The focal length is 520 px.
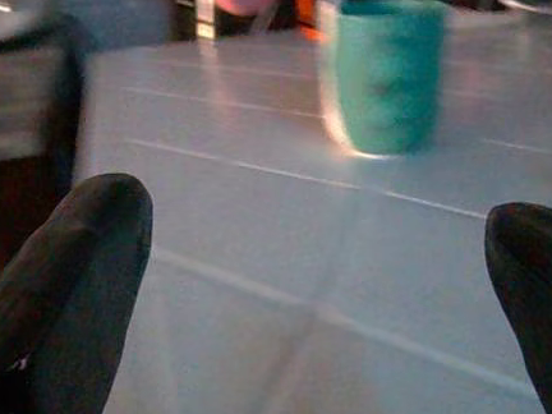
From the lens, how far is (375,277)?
0.239 meters

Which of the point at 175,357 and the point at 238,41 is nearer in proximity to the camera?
the point at 175,357

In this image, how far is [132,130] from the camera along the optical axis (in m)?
0.434

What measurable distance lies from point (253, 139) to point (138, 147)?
0.089 m

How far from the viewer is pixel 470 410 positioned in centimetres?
17.4

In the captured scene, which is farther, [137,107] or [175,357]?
[137,107]

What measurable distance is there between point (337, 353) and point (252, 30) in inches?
25.93

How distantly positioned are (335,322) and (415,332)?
1.27 inches

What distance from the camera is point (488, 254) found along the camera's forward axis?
0.332 ft

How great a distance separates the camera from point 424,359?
195 millimetres

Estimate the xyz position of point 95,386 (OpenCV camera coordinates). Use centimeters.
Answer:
(-2.6, 2.6, 7.6)

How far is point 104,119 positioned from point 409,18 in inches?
11.43

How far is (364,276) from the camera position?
241 mm

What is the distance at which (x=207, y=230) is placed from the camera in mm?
285

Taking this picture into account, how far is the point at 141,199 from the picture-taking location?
3.80 inches

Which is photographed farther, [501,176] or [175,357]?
[501,176]

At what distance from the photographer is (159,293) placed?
24.0 cm

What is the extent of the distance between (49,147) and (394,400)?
1.246ft

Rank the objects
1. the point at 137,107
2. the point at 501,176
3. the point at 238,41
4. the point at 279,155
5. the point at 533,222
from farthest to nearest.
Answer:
the point at 238,41 → the point at 137,107 → the point at 279,155 → the point at 501,176 → the point at 533,222

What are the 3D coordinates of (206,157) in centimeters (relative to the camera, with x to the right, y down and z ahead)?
(-5.0, -3.6, 37.2)

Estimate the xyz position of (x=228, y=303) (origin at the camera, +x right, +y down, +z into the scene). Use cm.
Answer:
(-2.1, 4.2, 23.0)

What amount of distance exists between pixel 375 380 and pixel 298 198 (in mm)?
141

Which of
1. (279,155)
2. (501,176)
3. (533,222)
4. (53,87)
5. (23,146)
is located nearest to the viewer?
(533,222)
